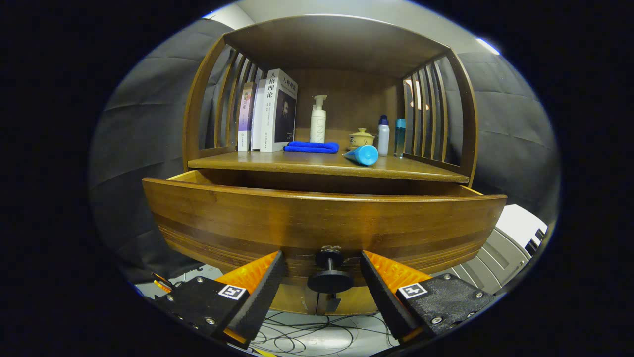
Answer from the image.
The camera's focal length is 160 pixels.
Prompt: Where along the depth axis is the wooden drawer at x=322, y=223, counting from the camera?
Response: 13.3 centimetres.

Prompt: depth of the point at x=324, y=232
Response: 13.6 centimetres.

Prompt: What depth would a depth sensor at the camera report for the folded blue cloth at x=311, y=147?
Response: 41.3 centimetres.

